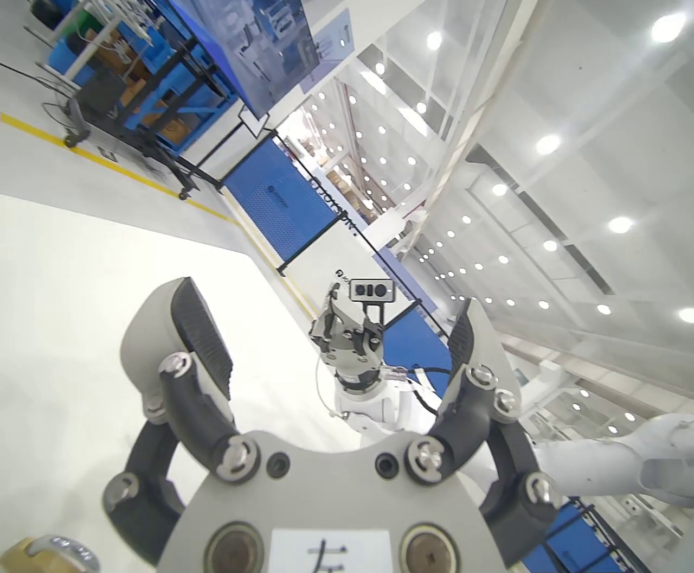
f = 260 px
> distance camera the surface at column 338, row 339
0.28 metres
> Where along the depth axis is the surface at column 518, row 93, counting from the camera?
3.21 metres
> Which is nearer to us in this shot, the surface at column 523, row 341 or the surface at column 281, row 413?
the surface at column 281, row 413
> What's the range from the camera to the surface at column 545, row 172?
3.56 metres
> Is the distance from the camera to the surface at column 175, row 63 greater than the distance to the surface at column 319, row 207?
no
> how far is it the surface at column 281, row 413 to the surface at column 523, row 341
7.24 metres
